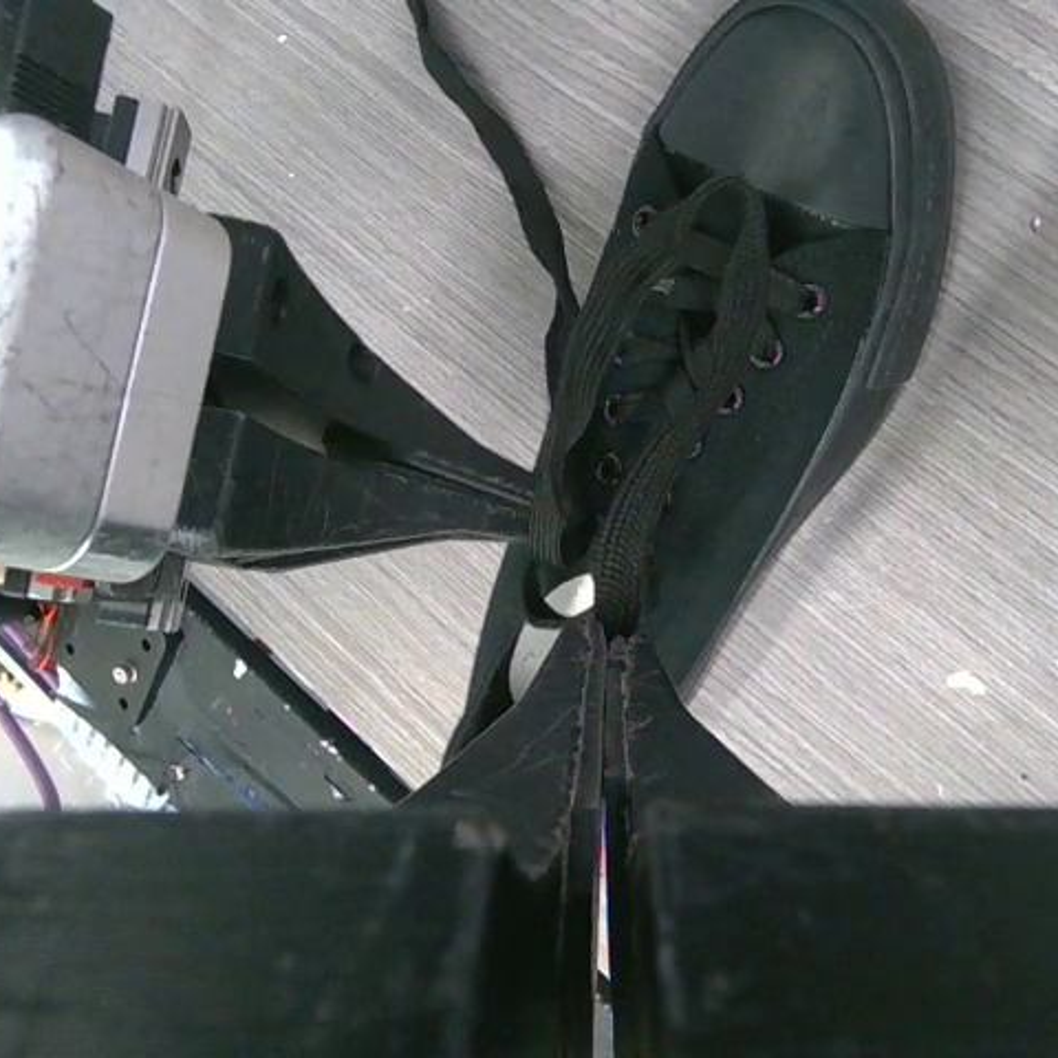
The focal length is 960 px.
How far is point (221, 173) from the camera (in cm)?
36.0
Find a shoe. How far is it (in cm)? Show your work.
Position in the image: (735, 358)
Edge pixels: (567, 330), (853, 458)
Size in pixels = sqrt((853 - 567)^2 + (458 - 330)^2) = 313 px
True size: about 8.6 cm
Depth = focal length * true size / size in pixels = 960 * 8.6 / 313 = 26.4 cm
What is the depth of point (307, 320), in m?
0.165
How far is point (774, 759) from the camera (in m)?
0.319
